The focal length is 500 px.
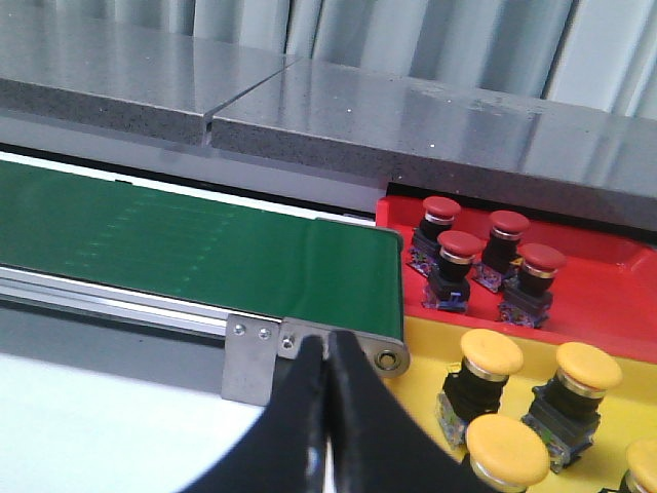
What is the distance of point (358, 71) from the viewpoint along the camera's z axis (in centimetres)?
105.6

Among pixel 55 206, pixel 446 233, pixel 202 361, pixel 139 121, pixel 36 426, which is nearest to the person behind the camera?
pixel 36 426

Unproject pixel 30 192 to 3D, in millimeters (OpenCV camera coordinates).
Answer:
(-236, -34, 408)

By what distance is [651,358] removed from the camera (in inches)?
15.28

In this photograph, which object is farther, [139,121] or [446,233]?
[139,121]

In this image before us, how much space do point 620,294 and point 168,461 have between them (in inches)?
18.83

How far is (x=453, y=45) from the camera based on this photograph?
3.884ft

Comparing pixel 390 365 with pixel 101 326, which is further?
pixel 101 326

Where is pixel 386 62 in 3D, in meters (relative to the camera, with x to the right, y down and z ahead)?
(0.147, -0.412, 1.214)

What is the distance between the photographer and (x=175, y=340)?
377 mm

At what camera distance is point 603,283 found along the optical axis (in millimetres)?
556

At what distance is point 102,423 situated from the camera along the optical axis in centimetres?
30.4

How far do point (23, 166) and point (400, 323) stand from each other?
1.166 ft

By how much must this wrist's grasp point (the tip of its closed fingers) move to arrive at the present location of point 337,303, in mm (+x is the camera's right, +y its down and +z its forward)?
(5, 13, 215)

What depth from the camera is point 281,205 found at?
624 millimetres

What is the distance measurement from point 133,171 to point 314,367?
60.8 centimetres

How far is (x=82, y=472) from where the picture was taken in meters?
0.274

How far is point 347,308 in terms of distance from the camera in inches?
12.87

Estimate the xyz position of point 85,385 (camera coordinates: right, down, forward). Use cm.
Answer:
(-15.4, 9.7, 32.8)

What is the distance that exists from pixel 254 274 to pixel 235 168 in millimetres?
301

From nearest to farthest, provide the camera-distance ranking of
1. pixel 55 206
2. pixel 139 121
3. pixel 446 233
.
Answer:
pixel 55 206, pixel 446 233, pixel 139 121

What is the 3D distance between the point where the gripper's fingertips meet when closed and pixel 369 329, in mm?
197

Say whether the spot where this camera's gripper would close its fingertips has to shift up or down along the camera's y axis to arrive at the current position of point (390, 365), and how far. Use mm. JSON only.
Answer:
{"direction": "down", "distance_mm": 47}

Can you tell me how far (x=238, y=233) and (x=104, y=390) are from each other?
14.3cm

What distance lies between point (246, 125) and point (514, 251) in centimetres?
32.0

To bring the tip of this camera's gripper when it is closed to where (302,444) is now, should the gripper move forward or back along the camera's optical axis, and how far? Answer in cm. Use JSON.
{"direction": "back", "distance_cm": 4.6}

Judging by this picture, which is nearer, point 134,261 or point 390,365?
point 390,365
